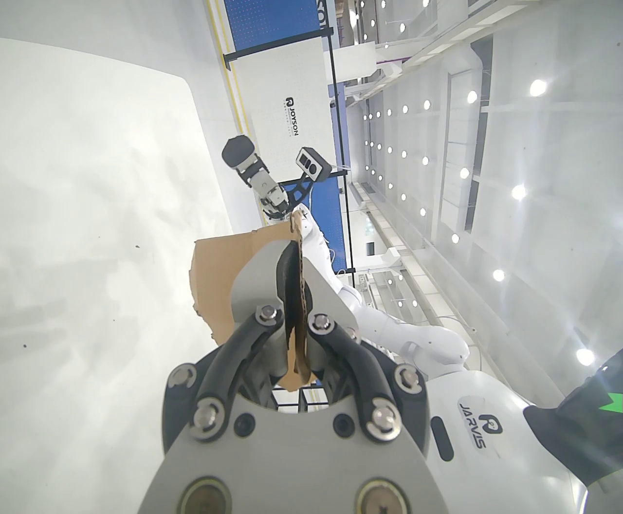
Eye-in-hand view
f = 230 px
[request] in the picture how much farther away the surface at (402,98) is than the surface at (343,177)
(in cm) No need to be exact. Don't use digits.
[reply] Two hundred eighty-one centimetres.
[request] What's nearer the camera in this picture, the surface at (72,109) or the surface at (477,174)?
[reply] The surface at (72,109).
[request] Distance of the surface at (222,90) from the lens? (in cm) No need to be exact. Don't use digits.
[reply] Two hundred thirty-one centimetres.
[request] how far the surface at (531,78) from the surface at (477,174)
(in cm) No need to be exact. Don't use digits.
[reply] One hundred sixty-five centimetres.
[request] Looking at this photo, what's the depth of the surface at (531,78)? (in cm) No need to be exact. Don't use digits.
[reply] Two hundred eighty centimetres.
